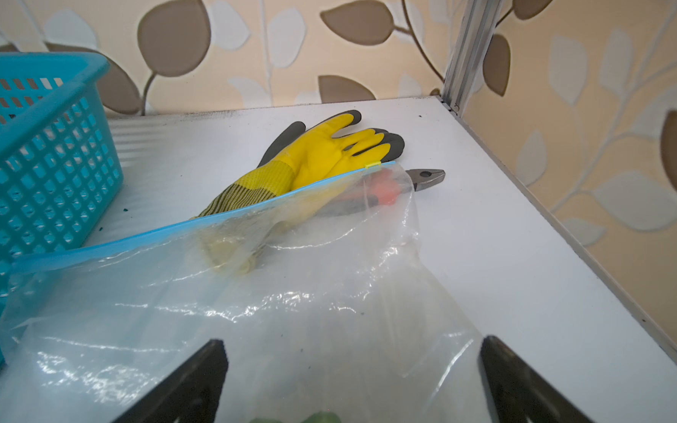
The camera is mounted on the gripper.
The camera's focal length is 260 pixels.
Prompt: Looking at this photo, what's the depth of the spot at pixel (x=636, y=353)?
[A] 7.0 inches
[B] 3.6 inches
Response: A

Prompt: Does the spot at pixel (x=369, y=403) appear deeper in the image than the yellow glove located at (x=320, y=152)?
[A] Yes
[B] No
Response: B

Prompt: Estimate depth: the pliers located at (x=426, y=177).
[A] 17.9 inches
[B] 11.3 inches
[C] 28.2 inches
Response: B

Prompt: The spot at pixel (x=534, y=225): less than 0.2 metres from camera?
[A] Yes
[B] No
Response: B

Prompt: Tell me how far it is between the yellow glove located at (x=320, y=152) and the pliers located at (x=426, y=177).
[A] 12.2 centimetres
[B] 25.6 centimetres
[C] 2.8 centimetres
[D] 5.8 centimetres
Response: A

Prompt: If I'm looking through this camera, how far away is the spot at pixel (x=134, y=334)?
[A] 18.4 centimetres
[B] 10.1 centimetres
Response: A

